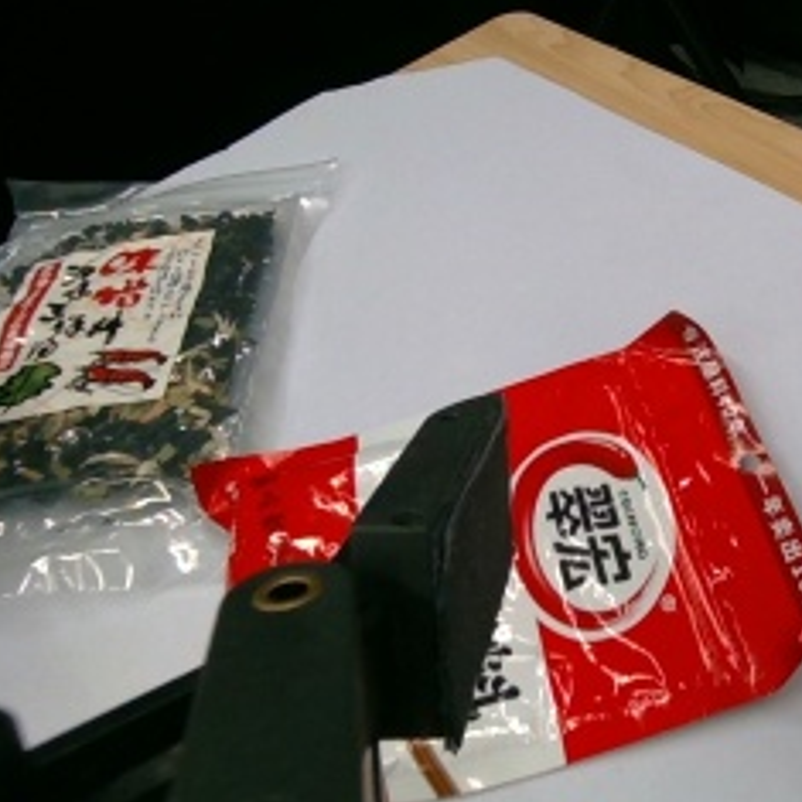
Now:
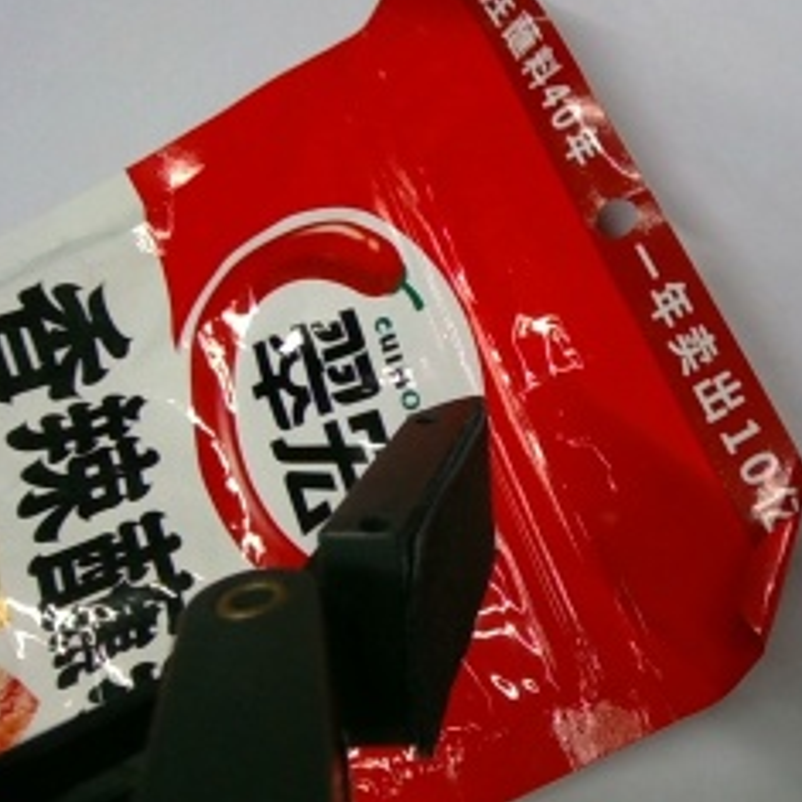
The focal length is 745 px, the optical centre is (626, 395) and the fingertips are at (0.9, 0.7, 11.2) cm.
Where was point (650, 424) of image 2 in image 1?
[757, 561]
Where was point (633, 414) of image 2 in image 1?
[749, 556]
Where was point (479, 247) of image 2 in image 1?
[676, 463]
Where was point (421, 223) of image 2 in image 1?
[646, 447]
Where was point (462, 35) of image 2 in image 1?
[678, 363]
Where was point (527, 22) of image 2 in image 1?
[714, 364]
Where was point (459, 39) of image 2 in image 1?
[676, 364]
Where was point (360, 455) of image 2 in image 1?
[605, 554]
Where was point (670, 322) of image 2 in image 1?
[772, 514]
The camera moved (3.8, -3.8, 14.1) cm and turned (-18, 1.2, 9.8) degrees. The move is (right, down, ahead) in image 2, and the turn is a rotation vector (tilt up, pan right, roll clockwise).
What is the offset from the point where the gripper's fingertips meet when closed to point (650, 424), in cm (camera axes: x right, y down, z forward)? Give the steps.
In image 1: (757, 561)
Lens distortion: small
Without the rotation = (757, 561) rotated by (18, -1.2, -9.8) degrees = (745, 302)
Disparity in y = 302 - 424 = -122 px
Pixels from centre = 302 - 395 = -93 px
Depth = (focal length · move down - pixels from centre · move ahead) / disparity = (745 · (-3.8) - (-93) · 14.1) / (-122) = (-2831 - (-1311.3)) / (-122) = -1519.7 / (-122) = 12.5 cm
Right of the camera = (x - centre x) · depth / focal length = (650 - 626) · 12.5 / 745 = 0.4 cm
Down from the camera = (y - centre y) · depth / focal length = (424 - 395) · 12.5 / 745 = 0.5 cm
From the fingertips = (right, down, depth) - fingertips = (0.4, 0.5, 12.5) - (0.9, 0.7, 11.2) = (-0.5, -0.2, 1.3) cm
Would closing now pinch that exact spot? maybe
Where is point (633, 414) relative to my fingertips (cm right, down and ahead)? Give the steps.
In image 1: (749, 556)
Lens distortion: small
Without the rotation = (749, 556) rotated by (18, -1.2, -9.8) degrees = (737, 299)
Disparity in y = 299 - 414 = -115 px
Pixels from centre = 299 - 395 = -96 px
Depth = (focal length · move down - pixels from centre · move ahead) / disparity = (745 · (-3.8) - (-96) · 14.1) / (-115) = (-2831 - (-1353.6)) / (-115) = -1477.4 / (-115) = 12.8 cm
Right of the camera = (x - centre x) · depth / focal length = (633 - 626) · 12.8 / 745 = 0.1 cm
Down from the camera = (y - centre y) · depth / focal length = (414 - 395) · 12.8 / 745 = 0.3 cm
From the fingertips = (right, down, depth) - fingertips = (0.1, 0.3, 12.8) - (0.9, 0.7, 11.2) = (-0.8, -0.4, 1.6) cm
Would closing now pinch that exact spot? no
